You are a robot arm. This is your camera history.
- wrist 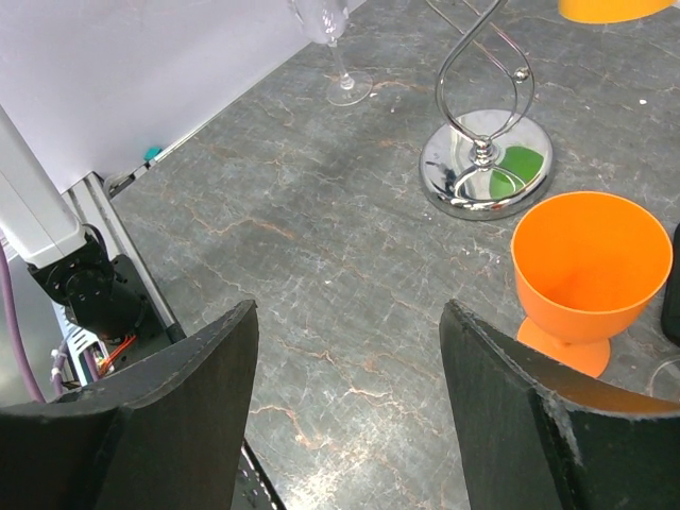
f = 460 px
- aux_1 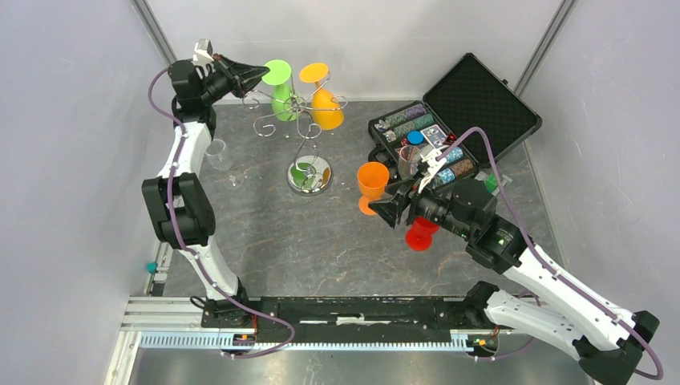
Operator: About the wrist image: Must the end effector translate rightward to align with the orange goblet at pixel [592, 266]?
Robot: yep
